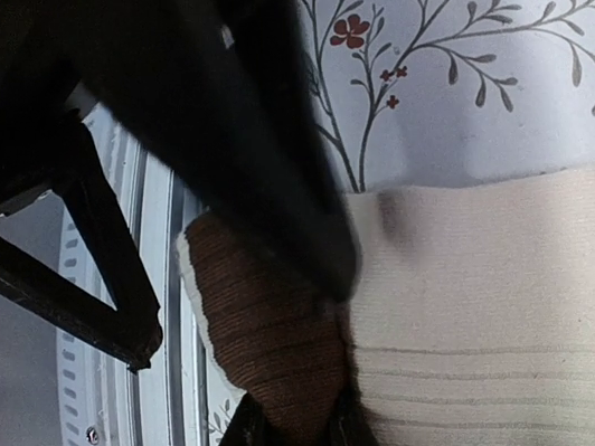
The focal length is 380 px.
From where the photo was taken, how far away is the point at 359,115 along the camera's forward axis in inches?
4.63

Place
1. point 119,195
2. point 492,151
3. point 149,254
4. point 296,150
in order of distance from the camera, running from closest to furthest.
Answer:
point 296,150
point 492,151
point 149,254
point 119,195

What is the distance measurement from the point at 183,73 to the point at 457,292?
0.275 feet

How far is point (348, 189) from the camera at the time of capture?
0.377 feet

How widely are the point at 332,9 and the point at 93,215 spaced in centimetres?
11.4

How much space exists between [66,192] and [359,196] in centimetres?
9.2

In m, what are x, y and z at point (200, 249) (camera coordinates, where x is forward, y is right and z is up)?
(0.093, -0.024, -0.007)

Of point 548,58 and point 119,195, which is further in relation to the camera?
point 119,195

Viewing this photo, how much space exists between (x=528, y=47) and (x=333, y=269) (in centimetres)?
9.0

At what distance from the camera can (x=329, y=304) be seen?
96 millimetres

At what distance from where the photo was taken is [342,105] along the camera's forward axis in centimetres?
12.1

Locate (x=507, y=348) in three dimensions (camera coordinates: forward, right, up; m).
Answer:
(0.083, 0.053, -0.032)

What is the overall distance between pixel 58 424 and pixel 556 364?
258mm

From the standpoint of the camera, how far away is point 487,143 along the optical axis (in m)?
0.095

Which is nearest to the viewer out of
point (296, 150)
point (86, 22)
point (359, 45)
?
point (86, 22)

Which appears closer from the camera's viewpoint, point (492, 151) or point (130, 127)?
point (130, 127)

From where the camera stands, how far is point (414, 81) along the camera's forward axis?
109 millimetres

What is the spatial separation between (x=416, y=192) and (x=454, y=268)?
0.078ft

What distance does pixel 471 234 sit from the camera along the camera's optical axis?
0.307ft

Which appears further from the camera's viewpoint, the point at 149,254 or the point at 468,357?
the point at 149,254

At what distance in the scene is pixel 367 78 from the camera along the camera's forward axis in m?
0.118

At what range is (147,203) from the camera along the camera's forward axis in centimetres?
16.6

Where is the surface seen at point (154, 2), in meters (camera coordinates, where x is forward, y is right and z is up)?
(0.033, -0.015, 0.023)
